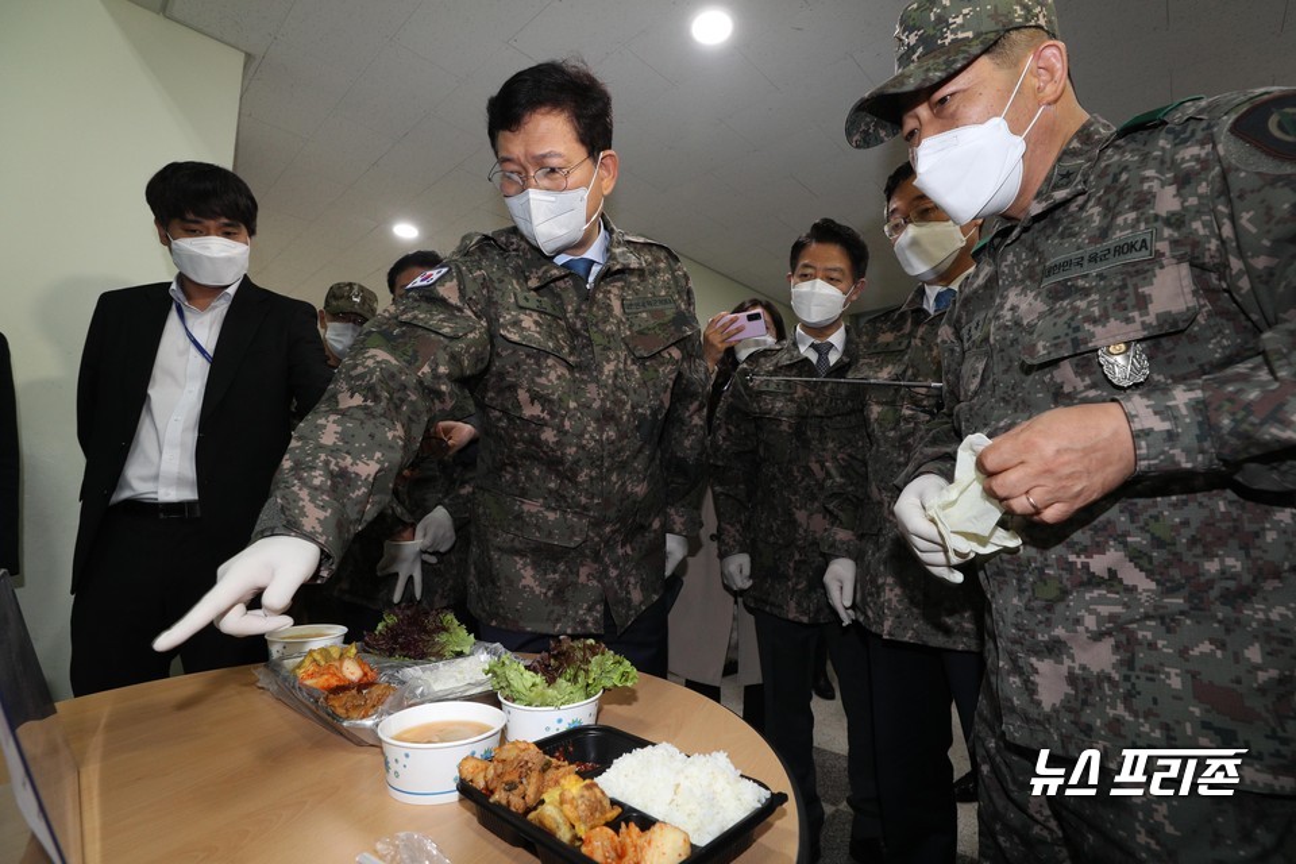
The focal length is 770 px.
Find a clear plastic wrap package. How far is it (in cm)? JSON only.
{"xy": [394, 674], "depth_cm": 83.9}
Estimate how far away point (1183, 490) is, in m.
0.682
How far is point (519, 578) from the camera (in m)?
1.065
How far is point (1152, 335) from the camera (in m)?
0.689
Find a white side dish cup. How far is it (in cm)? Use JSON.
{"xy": [434, 759], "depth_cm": 64.7}
